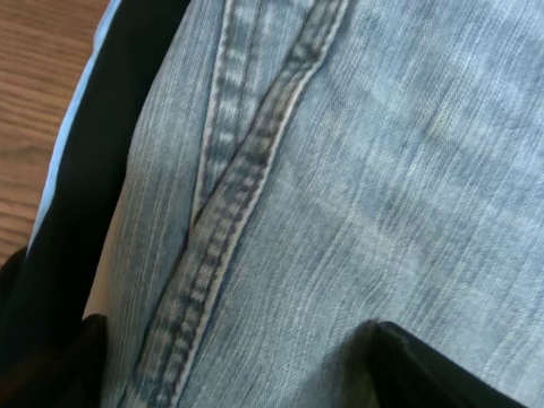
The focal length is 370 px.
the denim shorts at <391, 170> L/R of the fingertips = right
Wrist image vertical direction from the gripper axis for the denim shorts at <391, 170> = up
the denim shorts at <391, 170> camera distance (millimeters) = 88
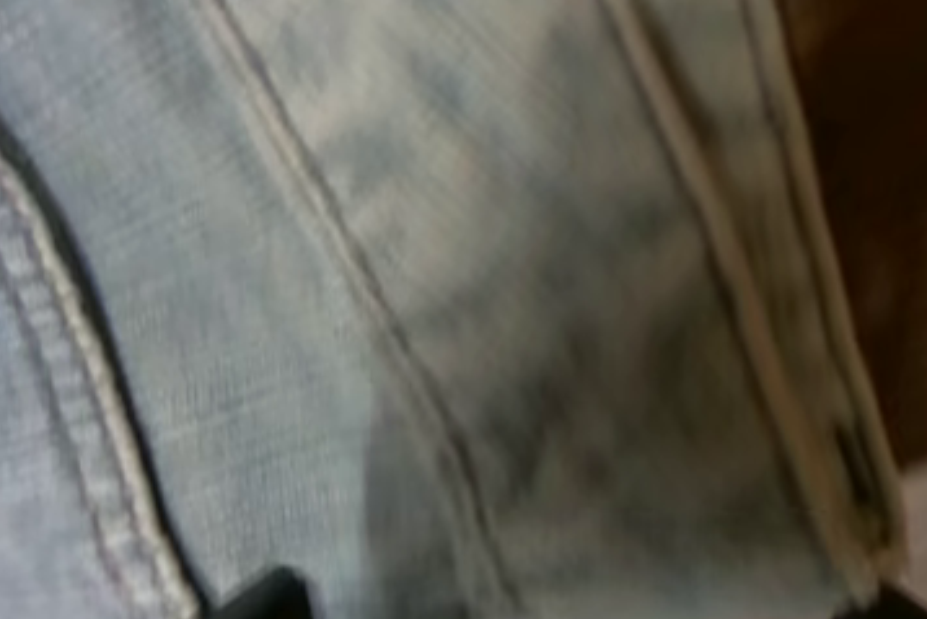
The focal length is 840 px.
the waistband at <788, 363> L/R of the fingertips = right
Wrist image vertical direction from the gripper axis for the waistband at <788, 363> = up
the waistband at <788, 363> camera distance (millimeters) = 100
